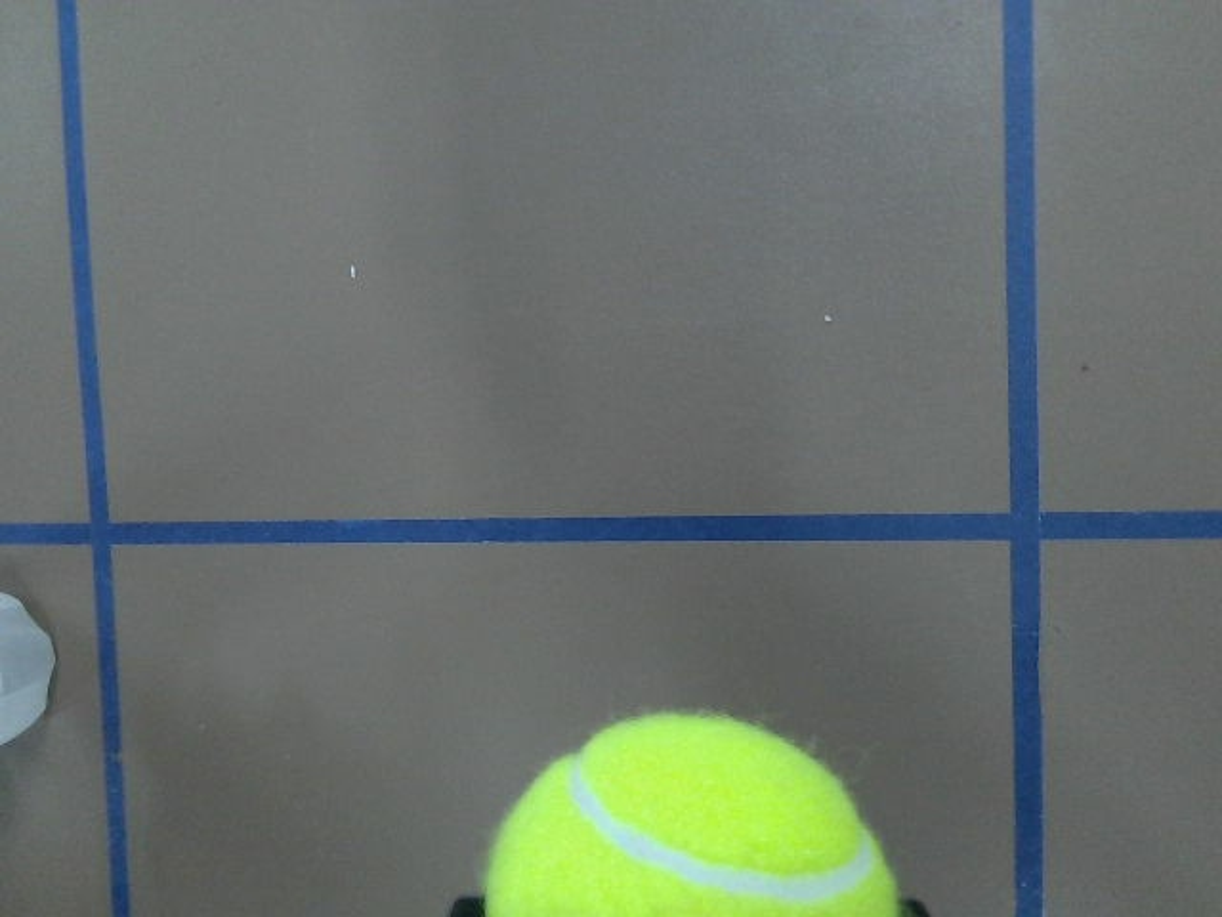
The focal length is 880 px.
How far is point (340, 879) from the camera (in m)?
0.386
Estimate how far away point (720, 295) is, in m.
0.345
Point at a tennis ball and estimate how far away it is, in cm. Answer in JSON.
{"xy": [680, 812], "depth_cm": 13.9}
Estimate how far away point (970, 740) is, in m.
0.333
